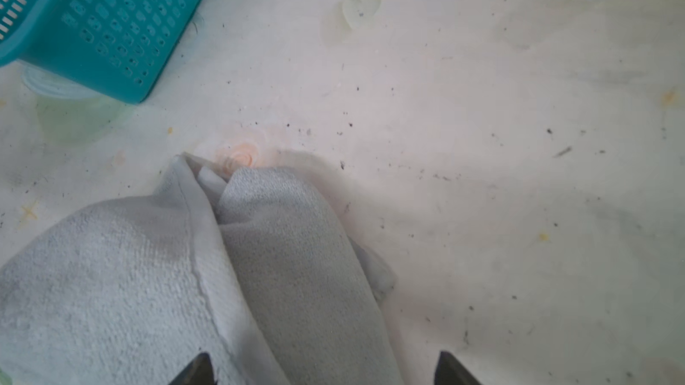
**Is the strip of image to the left of the teal basket near (81, 5) narrower than the strip to its right?**
yes

**Is the horizontal gap from the teal basket near (81, 5) to the left edge bigger than half the image width?**
no

